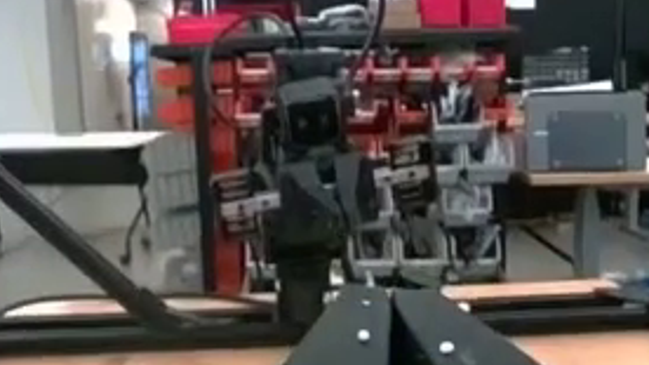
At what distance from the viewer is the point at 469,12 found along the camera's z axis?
2.322 meters

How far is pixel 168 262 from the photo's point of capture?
284.0 cm

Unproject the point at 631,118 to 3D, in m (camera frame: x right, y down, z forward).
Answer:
(0.913, -0.190, 2.271)

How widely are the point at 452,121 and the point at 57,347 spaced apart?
175.1 centimetres

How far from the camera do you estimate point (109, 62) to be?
485.8cm

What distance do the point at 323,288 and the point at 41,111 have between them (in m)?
4.454

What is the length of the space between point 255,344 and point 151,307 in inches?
4.42

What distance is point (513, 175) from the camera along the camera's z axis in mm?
2331

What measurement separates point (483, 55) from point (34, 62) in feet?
11.092

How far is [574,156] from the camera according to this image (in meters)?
2.318

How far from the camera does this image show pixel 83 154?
127.13 inches

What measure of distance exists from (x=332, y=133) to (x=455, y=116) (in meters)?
1.770

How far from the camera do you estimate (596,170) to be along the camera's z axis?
90.38 inches

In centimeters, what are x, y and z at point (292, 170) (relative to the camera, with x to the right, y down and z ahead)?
(-2.5, -0.9, 59.3)

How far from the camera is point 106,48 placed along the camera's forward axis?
4847 mm

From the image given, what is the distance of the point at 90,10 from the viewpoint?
15.837ft

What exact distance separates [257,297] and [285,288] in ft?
0.276

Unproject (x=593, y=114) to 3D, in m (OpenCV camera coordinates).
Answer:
(0.809, -0.206, 2.295)
